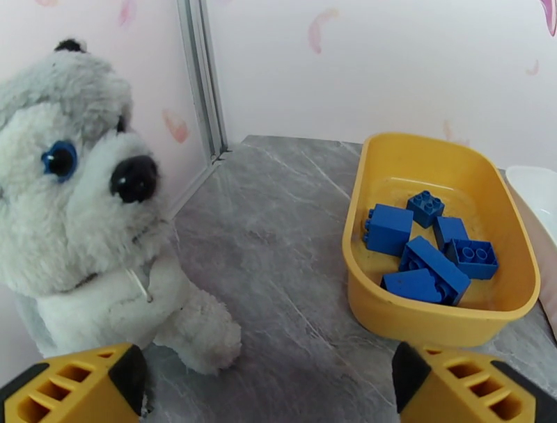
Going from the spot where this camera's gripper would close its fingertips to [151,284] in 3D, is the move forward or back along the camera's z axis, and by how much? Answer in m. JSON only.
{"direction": "forward", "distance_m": 0.046}

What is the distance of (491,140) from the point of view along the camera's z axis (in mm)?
344

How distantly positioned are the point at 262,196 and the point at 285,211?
4.2 cm

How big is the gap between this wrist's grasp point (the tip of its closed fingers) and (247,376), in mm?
114

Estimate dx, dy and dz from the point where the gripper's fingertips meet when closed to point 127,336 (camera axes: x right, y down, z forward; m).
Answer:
(-0.076, 0.012, 0.037)

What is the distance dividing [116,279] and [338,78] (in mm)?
395

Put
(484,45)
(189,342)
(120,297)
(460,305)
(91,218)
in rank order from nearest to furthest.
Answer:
(91,218)
(120,297)
(189,342)
(460,305)
(484,45)

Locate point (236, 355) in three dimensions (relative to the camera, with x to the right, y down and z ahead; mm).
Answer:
(-24, 96, 188)

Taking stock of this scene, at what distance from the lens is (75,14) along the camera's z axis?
0.194 meters

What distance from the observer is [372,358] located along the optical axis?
0.599 ft

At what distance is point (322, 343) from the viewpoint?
0.653 feet

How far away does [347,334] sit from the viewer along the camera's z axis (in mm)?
202

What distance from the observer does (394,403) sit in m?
0.152

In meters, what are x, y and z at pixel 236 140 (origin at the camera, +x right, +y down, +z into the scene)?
(-0.061, -0.141, 0.514)

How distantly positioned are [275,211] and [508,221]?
9.88 inches

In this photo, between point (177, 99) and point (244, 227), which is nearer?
point (244, 227)

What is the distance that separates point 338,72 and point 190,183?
0.974 ft

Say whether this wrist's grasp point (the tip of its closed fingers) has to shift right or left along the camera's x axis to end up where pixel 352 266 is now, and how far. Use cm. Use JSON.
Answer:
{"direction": "right", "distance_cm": 4.7}

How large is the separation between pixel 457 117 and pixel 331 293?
33.9cm

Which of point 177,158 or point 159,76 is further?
point 177,158

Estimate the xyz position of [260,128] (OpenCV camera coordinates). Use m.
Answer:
(-0.017, -0.154, 0.485)

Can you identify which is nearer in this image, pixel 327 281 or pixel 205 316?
pixel 205 316

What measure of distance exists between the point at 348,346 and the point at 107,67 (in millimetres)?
227

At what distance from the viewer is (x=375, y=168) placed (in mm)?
326

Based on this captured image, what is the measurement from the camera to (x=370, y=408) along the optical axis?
0.503 ft

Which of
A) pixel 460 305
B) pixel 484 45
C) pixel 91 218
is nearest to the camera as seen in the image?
pixel 91 218

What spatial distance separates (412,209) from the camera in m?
0.281
